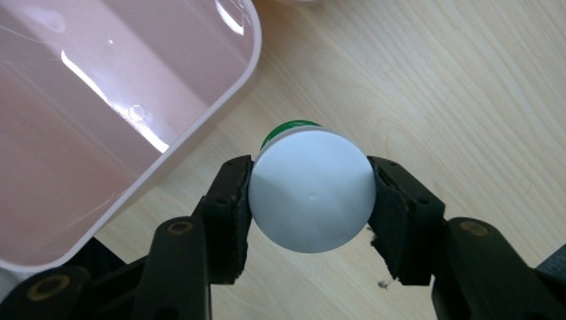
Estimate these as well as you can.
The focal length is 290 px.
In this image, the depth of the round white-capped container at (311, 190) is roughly 8 centimetres.
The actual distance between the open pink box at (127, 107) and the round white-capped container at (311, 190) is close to 21 centimetres.
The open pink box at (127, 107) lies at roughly 24 centimetres from the camera.
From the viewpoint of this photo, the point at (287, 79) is 24 centimetres away.
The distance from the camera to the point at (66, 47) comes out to 23 centimetres.
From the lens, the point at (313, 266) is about 28 centimetres away.
